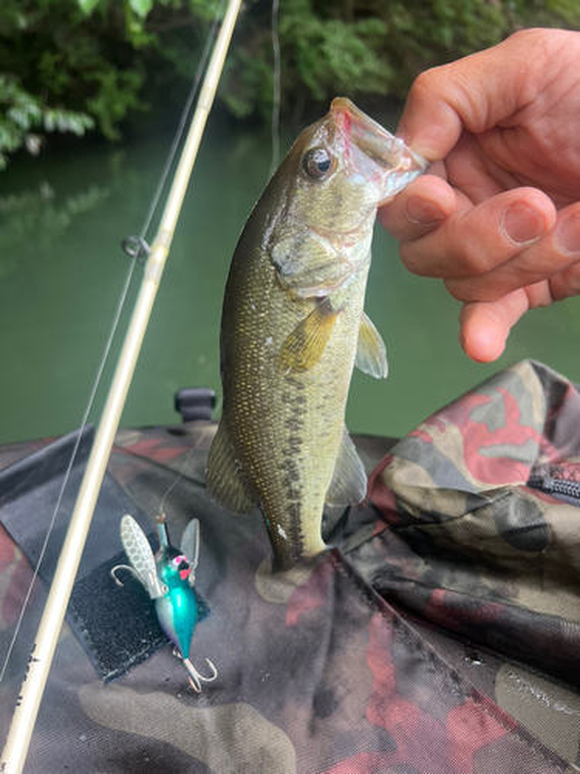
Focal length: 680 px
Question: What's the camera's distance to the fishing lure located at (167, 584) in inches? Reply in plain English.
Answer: The fishing lure located at (167, 584) appears at a camera distance of 11.2 in.

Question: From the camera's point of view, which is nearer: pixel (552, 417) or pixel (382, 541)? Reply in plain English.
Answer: From the camera's viewpoint, the closer of pixel (552, 417) and pixel (382, 541) is pixel (382, 541).

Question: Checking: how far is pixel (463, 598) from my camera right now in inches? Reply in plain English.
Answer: The estimated depth of pixel (463, 598) from the camera is 11.5 in.

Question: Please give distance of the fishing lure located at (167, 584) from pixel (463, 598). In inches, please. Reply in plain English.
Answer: Measured in 3D, the distance from the fishing lure located at (167, 584) to pixel (463, 598) is 5.0 in.

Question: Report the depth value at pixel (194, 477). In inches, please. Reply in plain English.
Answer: Pixel (194, 477) sits 14.4 in from the camera.

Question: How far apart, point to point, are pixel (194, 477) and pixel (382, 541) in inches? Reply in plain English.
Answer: Pixel (194, 477) and pixel (382, 541) are 4.2 in apart.

